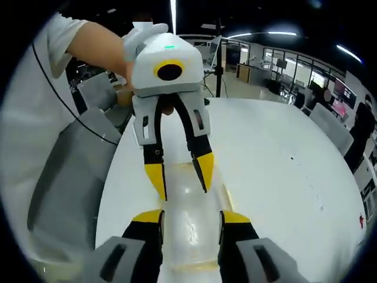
[request] Is the container located at (191, 200) out past 20 cm from the camera? Write 1 for yes and 0 for no.
[reply] 1
[request] What is the distance between the surface at (95, 155) and the container located at (191, 200), measured point to point?
[reply] 31.9 cm.
[request] Which one is closer to the lens, the surface at (232, 86) or the surface at (273, 215), in this image?
[reply] The surface at (273, 215).
